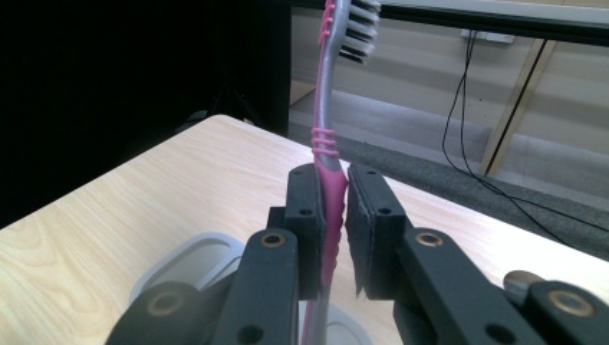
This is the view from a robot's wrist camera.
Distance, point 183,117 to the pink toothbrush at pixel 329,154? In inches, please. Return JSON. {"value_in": 51.3}
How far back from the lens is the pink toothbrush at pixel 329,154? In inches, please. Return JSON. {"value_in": 4.0}
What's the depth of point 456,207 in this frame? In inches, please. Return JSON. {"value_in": 16.0}
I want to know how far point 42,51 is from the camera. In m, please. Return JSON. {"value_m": 0.802}
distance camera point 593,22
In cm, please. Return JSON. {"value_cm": 71.3}
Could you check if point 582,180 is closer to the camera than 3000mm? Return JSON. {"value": true}
